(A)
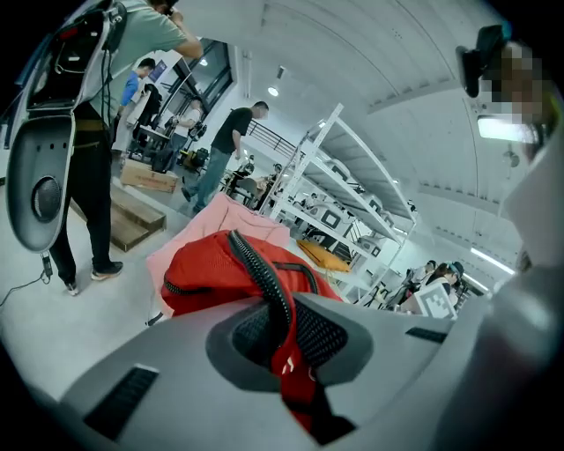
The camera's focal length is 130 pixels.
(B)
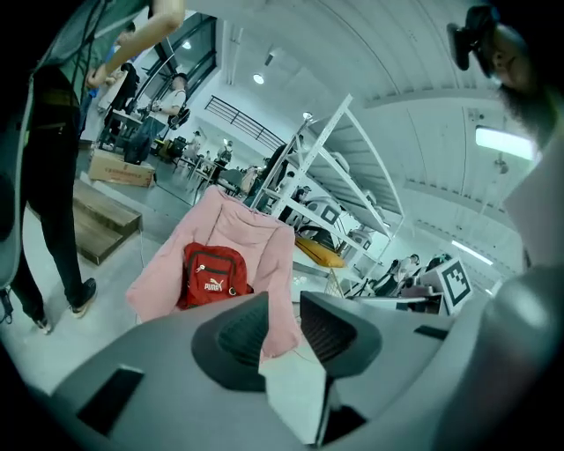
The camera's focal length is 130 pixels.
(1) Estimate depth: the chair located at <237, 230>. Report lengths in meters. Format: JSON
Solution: {"estimate_m": 0.75}
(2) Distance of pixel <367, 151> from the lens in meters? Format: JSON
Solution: {"estimate_m": 1.03}
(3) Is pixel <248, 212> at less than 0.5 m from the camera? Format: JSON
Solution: {"estimate": false}
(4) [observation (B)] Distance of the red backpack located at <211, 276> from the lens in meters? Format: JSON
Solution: {"estimate_m": 0.49}
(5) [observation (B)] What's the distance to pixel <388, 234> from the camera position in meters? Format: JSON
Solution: {"estimate_m": 1.61}
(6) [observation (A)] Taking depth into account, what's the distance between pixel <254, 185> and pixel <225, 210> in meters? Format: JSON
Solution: {"estimate_m": 1.89}
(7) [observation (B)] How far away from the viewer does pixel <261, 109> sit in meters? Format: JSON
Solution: {"estimate_m": 4.93}
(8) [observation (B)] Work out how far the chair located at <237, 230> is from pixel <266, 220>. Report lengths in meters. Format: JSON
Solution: {"estimate_m": 0.19}
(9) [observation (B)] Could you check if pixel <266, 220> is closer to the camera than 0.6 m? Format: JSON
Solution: {"estimate": false}
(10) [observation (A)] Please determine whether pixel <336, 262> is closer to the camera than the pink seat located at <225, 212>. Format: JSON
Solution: {"estimate": false}
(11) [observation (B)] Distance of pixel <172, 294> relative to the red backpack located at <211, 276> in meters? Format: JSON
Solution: {"estimate_m": 0.17}
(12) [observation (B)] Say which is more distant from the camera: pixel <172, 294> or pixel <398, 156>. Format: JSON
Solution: {"estimate": "pixel <398, 156>"}
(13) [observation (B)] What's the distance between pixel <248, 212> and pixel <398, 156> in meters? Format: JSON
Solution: {"estimate_m": 2.71}
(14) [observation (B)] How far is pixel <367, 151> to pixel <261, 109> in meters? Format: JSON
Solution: {"estimate_m": 6.30}
